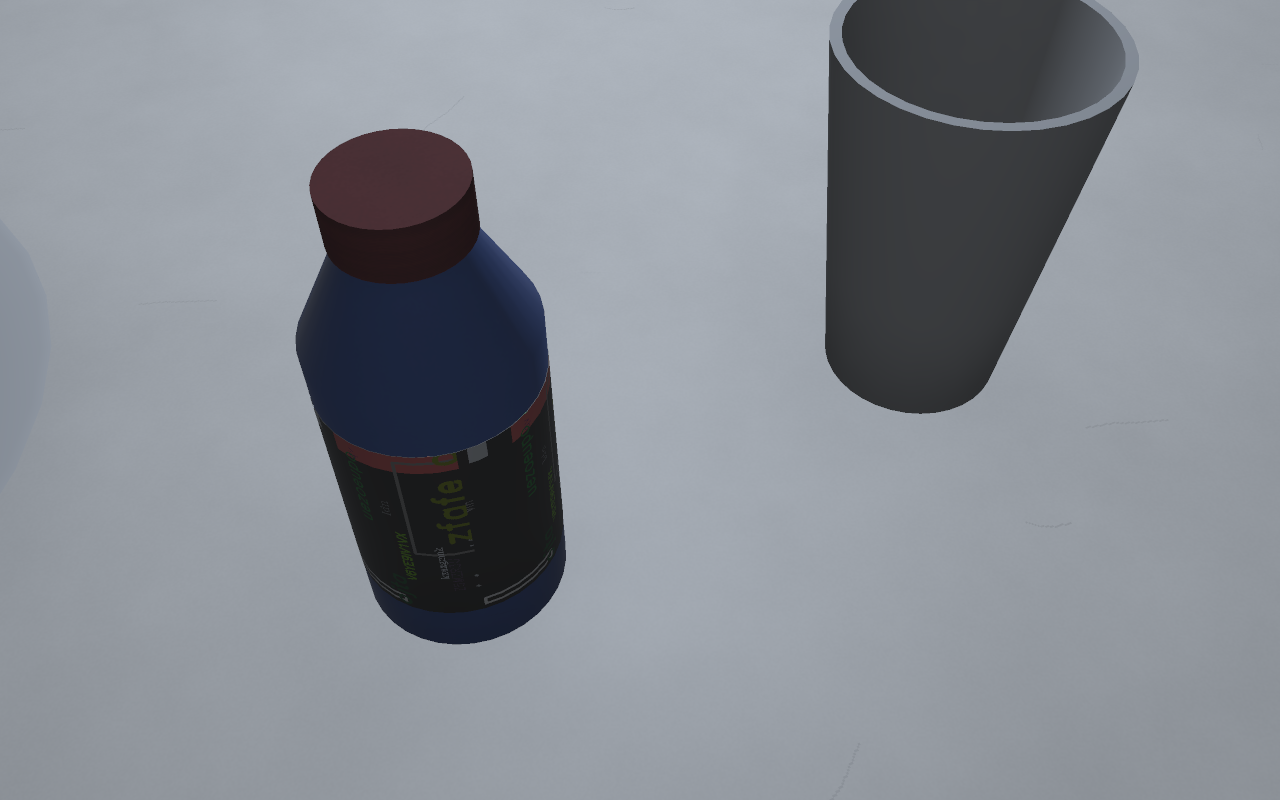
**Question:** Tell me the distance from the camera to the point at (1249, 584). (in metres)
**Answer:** 0.307

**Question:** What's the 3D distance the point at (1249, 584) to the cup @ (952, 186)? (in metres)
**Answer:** 0.133

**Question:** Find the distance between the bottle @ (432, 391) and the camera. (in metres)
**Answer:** 0.230

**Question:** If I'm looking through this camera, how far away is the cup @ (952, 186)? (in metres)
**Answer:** 0.274

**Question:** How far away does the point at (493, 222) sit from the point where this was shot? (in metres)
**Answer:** 0.404

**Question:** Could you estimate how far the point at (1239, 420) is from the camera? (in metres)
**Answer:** 0.344

